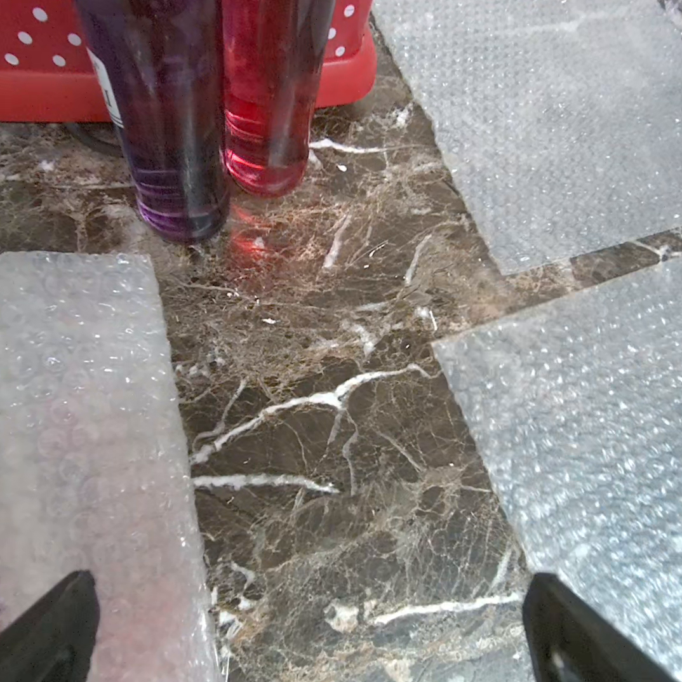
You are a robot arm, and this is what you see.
From the fingertips, the distance to the bottle near [148, 16] comes to 17.5 cm.
The gap between the jaw tips and the white tag near [102, 74] is about 18.5 cm.
